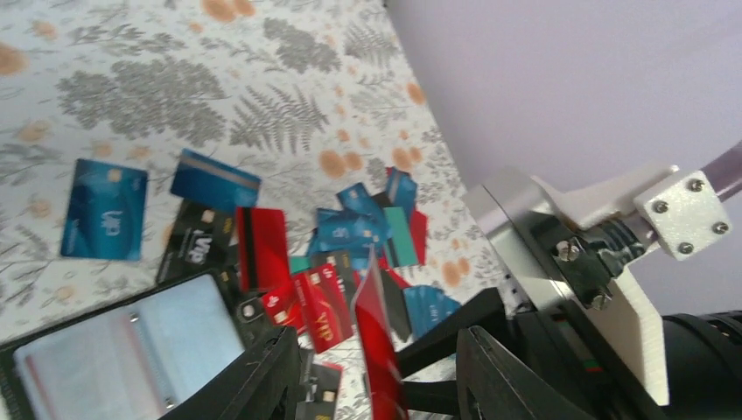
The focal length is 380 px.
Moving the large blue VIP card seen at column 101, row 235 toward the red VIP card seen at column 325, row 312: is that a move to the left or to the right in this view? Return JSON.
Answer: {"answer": "right"}
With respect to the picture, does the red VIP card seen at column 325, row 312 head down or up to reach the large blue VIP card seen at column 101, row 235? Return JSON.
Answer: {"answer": "up"}
